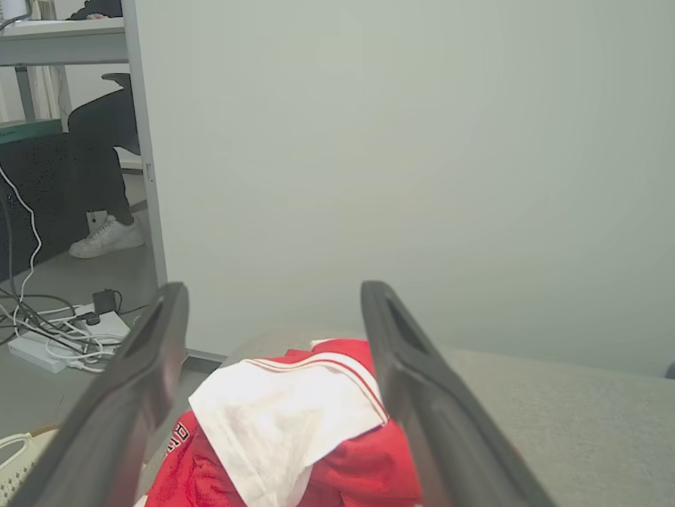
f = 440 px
- point (181, 121) observed depth (mm): 780
- point (314, 257) vs the garment located at (292, 449) closest: garment located at (292, 449)
- measured depth of point (432, 16) (mm): 658
- camera range to point (230, 236) (mm): 847
- distance camera to point (575, 100) (mm): 666
- distance from point (373, 264) to the garment located at (292, 449) (mm): 560
